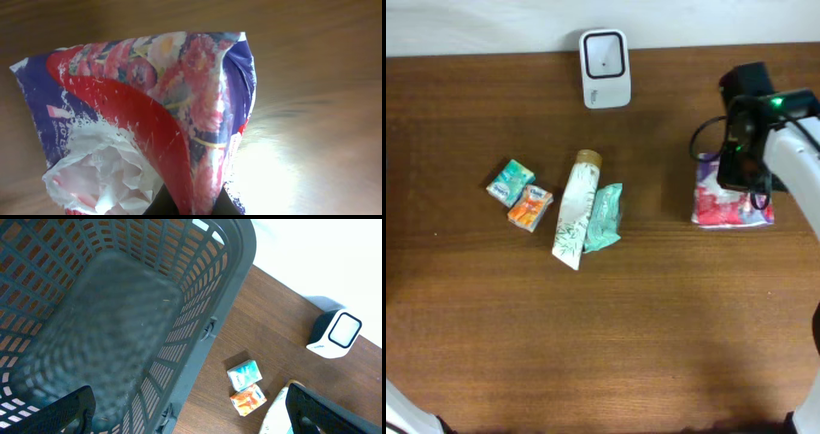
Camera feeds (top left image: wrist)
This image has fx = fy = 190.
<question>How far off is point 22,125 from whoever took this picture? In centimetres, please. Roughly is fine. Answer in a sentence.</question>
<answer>Point 22,125 lies at roughly 18 cm from the camera.</answer>
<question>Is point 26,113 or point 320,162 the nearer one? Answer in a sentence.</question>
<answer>Of point 26,113 and point 320,162, the one in front from the camera's view is point 26,113.</answer>
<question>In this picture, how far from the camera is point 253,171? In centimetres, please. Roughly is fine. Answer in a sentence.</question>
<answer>Relative to the camera, point 253,171 sits at a depth of 24 cm.</answer>
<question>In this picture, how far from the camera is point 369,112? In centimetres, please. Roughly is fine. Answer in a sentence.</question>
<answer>The distance from the camera to point 369,112 comes out to 26 cm.</answer>
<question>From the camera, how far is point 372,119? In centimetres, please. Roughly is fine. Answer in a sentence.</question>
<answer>Point 372,119 is at a depth of 26 cm.</answer>
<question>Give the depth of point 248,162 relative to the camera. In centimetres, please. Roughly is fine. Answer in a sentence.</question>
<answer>Looking through the camera, point 248,162 is about 24 cm away.</answer>
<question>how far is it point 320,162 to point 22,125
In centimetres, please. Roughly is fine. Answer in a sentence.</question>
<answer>The direct distance between point 320,162 and point 22,125 works out to 35 cm.</answer>
